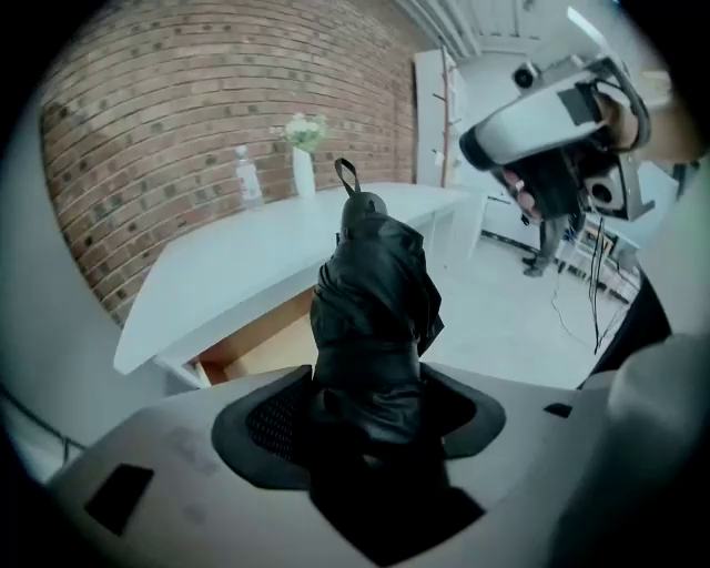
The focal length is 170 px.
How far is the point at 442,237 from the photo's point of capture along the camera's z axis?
94.1 cm

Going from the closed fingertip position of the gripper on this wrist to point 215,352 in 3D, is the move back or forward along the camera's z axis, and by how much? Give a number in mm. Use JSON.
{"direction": "forward", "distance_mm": 120}

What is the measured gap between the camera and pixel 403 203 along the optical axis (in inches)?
19.05

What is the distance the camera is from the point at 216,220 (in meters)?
0.51

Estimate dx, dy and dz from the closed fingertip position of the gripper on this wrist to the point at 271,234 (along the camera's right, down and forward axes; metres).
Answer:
(-0.182, -0.151, 0.197)

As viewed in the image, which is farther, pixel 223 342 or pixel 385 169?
pixel 385 169

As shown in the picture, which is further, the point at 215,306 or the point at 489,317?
the point at 489,317

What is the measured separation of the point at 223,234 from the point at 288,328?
0.968 feet

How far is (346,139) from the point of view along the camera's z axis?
0.76 metres

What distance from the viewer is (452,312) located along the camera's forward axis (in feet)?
3.62

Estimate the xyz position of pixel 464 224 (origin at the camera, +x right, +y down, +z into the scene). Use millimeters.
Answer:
(1014, -566, 1410)

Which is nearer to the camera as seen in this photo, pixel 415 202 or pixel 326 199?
pixel 415 202

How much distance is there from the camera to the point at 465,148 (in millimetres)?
64

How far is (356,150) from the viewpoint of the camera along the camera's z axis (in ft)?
2.77

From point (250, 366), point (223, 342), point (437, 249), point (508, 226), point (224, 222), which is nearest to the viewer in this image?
point (223, 342)

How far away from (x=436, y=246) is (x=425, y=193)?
43.6 cm

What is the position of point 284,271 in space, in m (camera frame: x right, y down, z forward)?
(-0.089, -0.015, 0.194)

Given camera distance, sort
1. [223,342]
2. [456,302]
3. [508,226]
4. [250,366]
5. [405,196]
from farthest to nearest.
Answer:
[508,226] → [456,302] → [405,196] → [250,366] → [223,342]

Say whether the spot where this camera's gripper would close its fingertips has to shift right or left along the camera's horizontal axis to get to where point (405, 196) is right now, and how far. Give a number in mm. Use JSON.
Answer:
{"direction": "right", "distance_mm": 170}

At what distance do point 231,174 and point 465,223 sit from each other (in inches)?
69.58

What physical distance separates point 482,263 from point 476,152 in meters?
1.99

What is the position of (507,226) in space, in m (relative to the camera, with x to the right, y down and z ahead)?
(2.089, -0.796, 1.833)

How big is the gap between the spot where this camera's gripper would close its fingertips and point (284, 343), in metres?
0.32

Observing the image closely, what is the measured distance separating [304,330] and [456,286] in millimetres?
1330

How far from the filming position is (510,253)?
176.3cm

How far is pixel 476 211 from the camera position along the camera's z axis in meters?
1.29

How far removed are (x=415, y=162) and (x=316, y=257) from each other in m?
1.65
